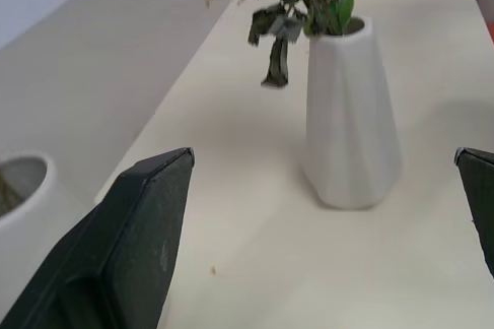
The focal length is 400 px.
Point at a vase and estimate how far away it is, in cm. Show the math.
Pixel: (353, 158)
Endpoints: (352, 20), (352, 208)
Apparent span = 208 - 20 = 188 px
Actual span: about 13.8 cm
Distance from the camera = focal length * actual span / apparent span = 400 * 13.8 / 188 = 29.4 cm
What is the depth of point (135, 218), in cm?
6.7
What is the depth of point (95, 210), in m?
0.069
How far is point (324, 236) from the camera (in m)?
0.292
